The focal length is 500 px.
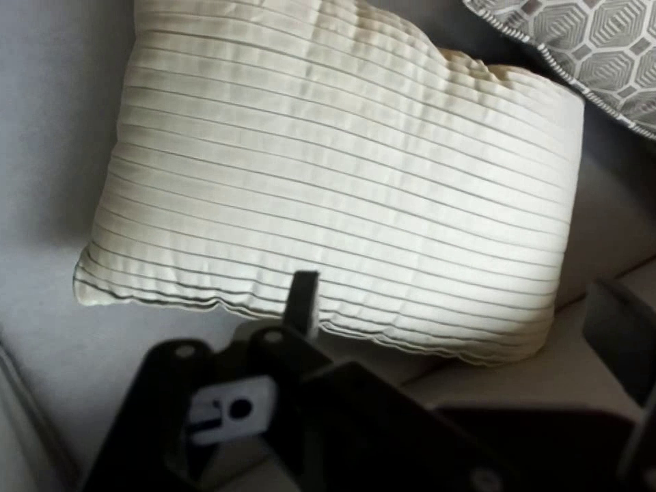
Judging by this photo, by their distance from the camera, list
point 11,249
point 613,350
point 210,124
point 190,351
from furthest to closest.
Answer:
1. point 11,249
2. point 210,124
3. point 613,350
4. point 190,351

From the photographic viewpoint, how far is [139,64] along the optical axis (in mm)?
339

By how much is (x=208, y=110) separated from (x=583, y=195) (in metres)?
0.45

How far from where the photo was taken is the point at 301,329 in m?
0.12

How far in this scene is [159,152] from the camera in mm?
335

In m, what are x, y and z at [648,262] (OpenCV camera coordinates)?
(0.392, 0.020, 0.598)

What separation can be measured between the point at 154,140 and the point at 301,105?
99 millimetres

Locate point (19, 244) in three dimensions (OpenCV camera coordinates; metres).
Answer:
(-0.242, -0.001, 0.406)

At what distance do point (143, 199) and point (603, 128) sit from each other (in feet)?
1.65

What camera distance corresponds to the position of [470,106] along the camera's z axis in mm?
370

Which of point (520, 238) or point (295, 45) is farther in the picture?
point (520, 238)

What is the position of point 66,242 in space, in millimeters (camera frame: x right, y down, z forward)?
(-210, -2, 413)

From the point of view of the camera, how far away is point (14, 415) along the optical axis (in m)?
0.40

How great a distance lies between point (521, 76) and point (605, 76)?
0.329ft

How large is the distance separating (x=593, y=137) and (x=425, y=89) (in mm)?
312

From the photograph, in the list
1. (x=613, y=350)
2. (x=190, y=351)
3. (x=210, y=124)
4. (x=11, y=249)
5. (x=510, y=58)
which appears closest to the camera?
(x=190, y=351)

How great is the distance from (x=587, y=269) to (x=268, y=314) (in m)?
0.40

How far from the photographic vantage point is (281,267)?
1.203ft

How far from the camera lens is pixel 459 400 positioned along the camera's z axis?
0.44 metres

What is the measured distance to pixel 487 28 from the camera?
474mm

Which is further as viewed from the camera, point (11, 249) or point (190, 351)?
point (11, 249)

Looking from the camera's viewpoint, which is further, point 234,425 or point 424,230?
point 424,230

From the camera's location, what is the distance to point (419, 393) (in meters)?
0.47
